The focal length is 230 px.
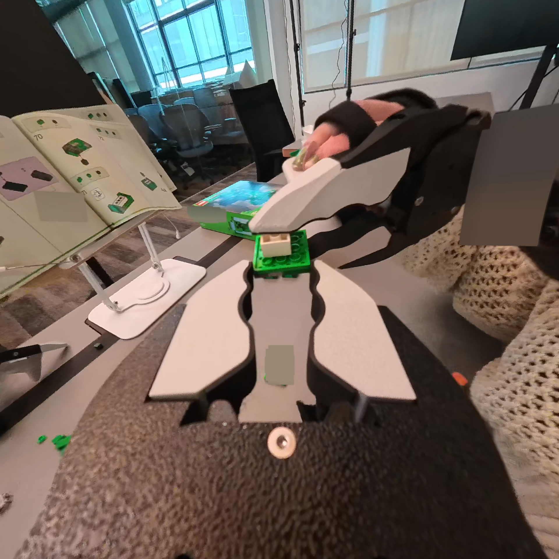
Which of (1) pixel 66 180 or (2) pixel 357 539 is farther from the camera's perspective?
(1) pixel 66 180

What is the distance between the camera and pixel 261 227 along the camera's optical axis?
4.99 inches

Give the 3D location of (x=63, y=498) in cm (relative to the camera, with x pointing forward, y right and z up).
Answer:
(4.5, -4.1, -4.2)

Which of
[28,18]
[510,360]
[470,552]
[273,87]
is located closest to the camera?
[470,552]

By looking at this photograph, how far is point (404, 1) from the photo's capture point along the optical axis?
2833mm

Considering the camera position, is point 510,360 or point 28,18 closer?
point 510,360

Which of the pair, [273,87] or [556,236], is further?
[273,87]

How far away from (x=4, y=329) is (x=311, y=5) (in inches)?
197.44

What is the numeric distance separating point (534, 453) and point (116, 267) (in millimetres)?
2386

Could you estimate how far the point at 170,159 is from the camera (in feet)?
11.146

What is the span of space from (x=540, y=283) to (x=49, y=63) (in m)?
0.712

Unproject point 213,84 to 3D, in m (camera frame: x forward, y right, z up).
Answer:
(3.844, -1.081, 3.195)

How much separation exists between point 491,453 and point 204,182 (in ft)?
12.703

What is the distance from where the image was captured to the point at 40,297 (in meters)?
1.790

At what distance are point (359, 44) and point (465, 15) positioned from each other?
192.6 centimetres

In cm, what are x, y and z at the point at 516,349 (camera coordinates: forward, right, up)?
(19.6, 19.8, -5.9)

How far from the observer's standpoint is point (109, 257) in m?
2.131

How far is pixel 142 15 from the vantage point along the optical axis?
428.0cm

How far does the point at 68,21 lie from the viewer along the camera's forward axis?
14.859ft

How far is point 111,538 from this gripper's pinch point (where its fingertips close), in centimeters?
12.1

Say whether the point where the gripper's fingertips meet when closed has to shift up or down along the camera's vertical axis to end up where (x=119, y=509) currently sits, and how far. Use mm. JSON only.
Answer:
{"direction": "down", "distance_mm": 49}

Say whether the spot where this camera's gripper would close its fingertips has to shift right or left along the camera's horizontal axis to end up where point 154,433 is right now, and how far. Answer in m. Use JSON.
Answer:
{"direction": "left", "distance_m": 0.030}

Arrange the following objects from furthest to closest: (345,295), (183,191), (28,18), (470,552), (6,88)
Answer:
(183,191), (28,18), (6,88), (345,295), (470,552)

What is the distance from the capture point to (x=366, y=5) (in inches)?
118.57

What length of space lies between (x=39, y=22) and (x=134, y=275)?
1.489 feet

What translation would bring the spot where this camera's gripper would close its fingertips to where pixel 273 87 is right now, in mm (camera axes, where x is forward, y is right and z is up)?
(1374, -41, 1236)

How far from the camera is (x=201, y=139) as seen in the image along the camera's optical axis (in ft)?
11.202
